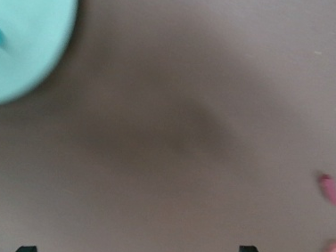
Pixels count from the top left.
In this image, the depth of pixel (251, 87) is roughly 272 mm.
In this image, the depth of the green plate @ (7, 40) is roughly 268 mm.
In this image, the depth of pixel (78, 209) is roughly 328 mm.
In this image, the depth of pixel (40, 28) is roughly 261 mm.
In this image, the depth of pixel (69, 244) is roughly 345 mm.
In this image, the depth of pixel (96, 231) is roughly 336 mm.
